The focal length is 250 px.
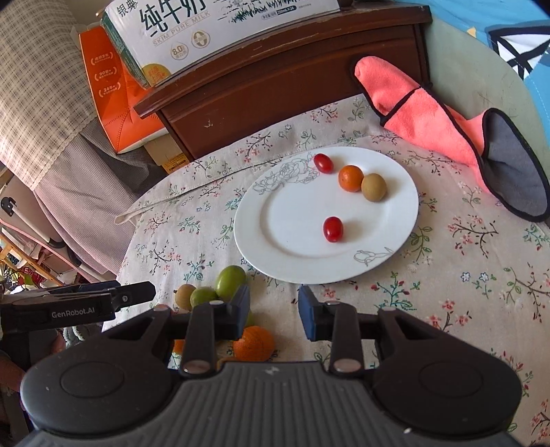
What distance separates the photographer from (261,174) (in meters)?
0.371

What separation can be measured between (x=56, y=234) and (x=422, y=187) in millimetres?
882

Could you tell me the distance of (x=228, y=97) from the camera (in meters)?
0.353

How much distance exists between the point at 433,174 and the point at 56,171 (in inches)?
28.61

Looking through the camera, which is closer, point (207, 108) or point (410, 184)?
point (410, 184)

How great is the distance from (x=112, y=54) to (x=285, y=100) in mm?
434

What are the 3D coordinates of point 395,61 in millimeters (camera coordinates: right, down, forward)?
(193, -264, 300)

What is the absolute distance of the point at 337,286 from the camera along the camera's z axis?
0.213m

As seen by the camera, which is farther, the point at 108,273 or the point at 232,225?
the point at 108,273

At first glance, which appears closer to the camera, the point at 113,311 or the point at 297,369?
the point at 297,369

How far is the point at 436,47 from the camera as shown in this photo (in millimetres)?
253

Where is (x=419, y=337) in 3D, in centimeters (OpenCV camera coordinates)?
(4.8, 3.4, 6.7)

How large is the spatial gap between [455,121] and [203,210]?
0.367 m

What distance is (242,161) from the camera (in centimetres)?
39.1

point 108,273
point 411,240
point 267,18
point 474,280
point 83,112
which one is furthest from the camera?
point 108,273

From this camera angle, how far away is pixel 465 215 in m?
0.203

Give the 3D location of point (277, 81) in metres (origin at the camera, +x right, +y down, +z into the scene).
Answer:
(0.009, -0.223, 0.336)

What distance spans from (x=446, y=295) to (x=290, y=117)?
33.5 cm

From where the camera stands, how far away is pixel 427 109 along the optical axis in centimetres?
27.1

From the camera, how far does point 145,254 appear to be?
0.359 m

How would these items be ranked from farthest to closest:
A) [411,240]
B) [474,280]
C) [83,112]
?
[83,112], [411,240], [474,280]

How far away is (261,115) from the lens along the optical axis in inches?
14.86

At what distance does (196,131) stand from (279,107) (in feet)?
0.475
